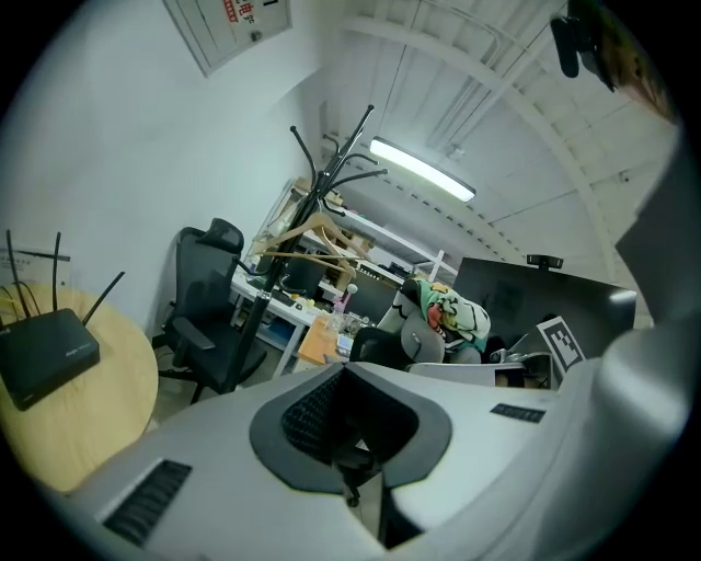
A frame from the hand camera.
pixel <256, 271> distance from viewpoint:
5 feet.
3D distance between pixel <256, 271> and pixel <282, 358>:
3 feet.
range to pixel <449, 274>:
7 feet.
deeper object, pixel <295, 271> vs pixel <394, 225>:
Pixel <394, 225>.
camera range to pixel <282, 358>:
4 feet.
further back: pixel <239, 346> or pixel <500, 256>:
Pixel <500, 256>.
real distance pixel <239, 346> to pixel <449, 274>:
8 feet.
